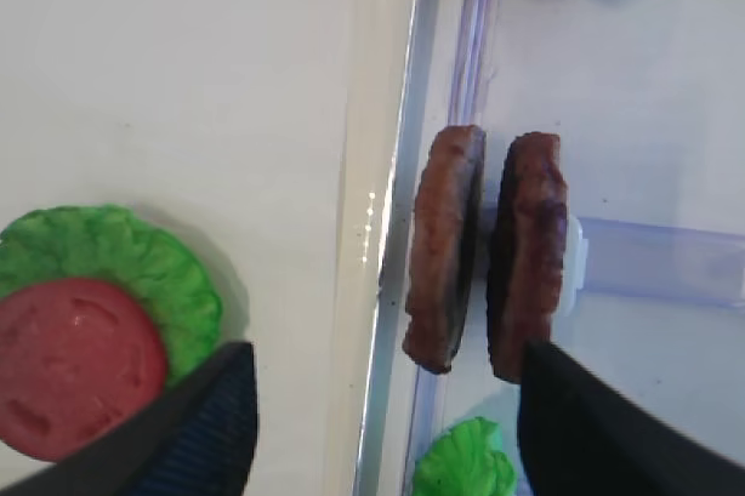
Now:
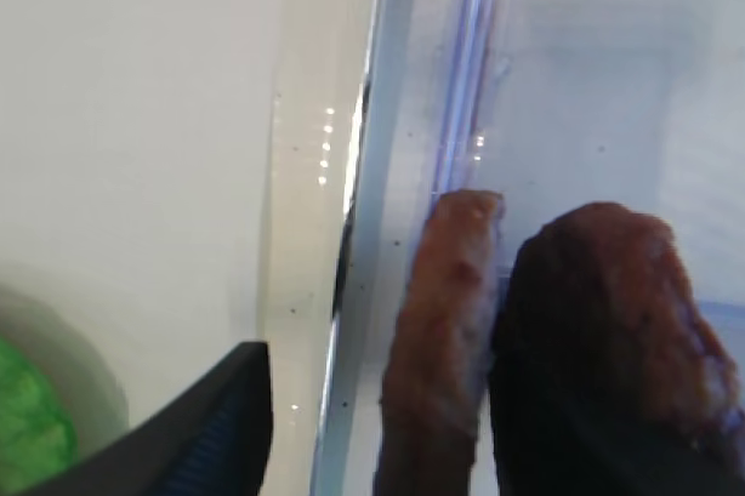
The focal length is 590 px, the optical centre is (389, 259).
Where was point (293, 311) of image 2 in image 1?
[358, 234]
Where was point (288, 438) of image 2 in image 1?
[354, 325]
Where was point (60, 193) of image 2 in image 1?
[216, 159]
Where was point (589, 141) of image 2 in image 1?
[548, 117]
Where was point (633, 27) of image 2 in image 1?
[571, 46]
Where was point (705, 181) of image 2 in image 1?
[627, 141]
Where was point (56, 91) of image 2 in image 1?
[219, 96]
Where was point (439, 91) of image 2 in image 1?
[451, 89]
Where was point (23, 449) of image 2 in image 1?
[188, 316]
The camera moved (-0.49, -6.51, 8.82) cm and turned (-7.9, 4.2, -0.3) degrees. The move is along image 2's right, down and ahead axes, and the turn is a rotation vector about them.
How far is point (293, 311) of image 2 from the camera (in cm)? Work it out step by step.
Same point in image 1: (358, 234)
Lens distortion: small
Corrected for the turn = (358, 234) rotated by (7.9, -4.2, 0.3) degrees = (314, 151)
Disparity in y = 151 - 311 = -160 px
Pixels from centre = 151 - 259 = -108 px
Depth = (focal length · move down - pixels from centre · move ahead) / disparity = (590 · (-6.51) - (-108) · 8.82) / (-160) = (-3840.9 - (-952.56)) / (-160) = -2888.34 / (-160) = 18.1 cm
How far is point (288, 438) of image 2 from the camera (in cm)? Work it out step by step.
Same point in image 1: (354, 325)
Lens distortion: small
Corrected for the turn = (354, 325) rotated by (7.9, -4.2, 0.3) degrees = (310, 243)
Disparity in y = 243 - 438 = -195 px
Pixels from centre = 243 - 259 = -16 px
Depth = (focal length · move down - pixels from centre · move ahead) / disparity = (590 · (-6.51) - (-16) · 8.82) / (-195) = (-3840.9 - (-141.12)) / (-195) = -3699.78 / (-195) = 19.0 cm
